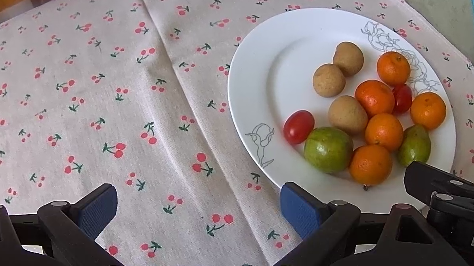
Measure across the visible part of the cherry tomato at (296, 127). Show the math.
Actual span ≈ 2.5 cm
Endpoints: (287, 141), (309, 111)
Apparent span = √((309 - 287)² + (141 - 111)²) = 37 px
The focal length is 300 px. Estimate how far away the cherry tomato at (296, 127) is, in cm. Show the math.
Distance from the camera = focal length · actual span / apparent span = 300 · 2.5 / 37 = 20.3 cm
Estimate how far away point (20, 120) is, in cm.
22.9
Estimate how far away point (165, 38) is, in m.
0.26
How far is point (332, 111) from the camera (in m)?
0.19
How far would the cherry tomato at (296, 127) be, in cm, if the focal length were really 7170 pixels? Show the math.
Distance from the camera = focal length · actual span / apparent span = 7170 · 2.5 / 37 = 484.5 cm
